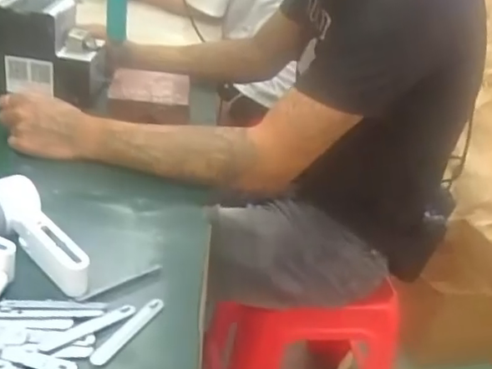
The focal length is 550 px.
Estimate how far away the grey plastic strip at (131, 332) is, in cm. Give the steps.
Edge pixels: (91, 364), (161, 299)
Real size ≈ 8.4 cm
Apparent size = √((161 - 91)² + (364 - 299)²) = 96 px
Distance = focal length × real size / apparent size = 550 × 8.4 / 96 = 48.1 cm
